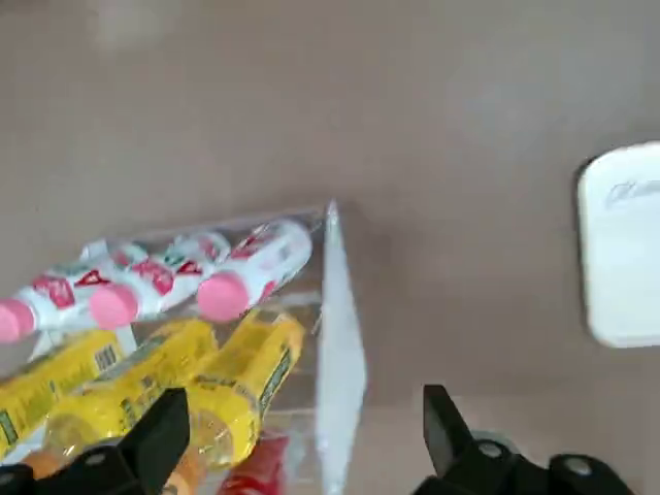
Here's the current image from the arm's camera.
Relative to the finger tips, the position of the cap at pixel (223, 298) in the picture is higher.
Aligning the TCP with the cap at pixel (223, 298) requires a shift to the left.
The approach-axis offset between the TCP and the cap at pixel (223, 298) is 170 mm.
